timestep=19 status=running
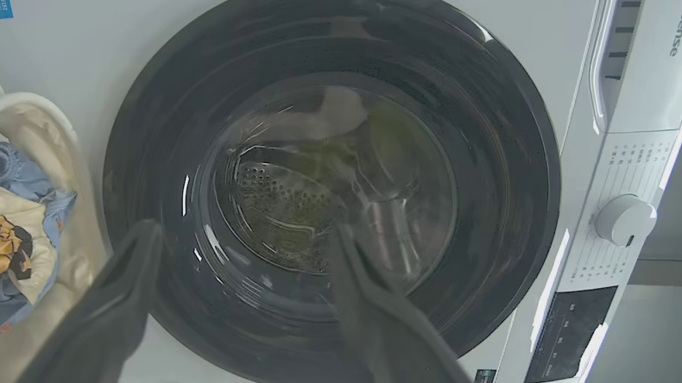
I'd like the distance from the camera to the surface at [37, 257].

374 millimeters.

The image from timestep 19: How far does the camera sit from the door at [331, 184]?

548 millimeters.

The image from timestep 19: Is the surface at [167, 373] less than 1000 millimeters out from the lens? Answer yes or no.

Yes.

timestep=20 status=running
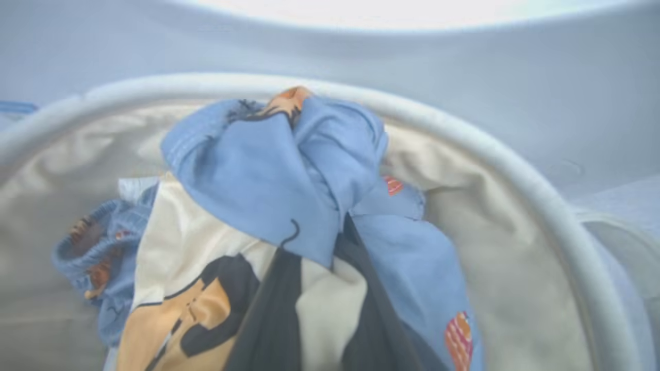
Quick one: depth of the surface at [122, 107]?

139 millimeters.

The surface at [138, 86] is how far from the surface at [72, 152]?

68 millimeters.

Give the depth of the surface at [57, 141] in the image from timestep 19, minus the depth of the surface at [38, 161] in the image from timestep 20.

279 millimeters.

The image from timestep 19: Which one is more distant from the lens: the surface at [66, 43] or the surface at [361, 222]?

The surface at [361, 222].

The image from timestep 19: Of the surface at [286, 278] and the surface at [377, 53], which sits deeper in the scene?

The surface at [286, 278].

